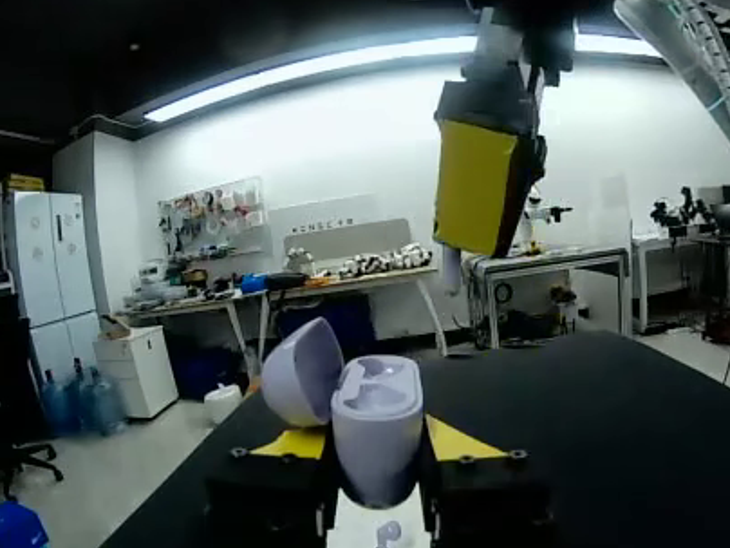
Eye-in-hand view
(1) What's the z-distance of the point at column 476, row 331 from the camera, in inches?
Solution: About 114.3 inches.
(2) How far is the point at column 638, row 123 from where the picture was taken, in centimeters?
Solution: Roughly 271.2 centimeters from the viewpoint.
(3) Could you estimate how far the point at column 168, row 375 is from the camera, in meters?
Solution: Around 2.608 meters.
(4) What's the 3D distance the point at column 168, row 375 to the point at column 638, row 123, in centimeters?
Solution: ~464.5 centimeters
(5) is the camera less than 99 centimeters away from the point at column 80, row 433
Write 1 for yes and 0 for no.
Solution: 0
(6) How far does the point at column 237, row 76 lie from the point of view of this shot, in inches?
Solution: Depth: 106.7 inches.
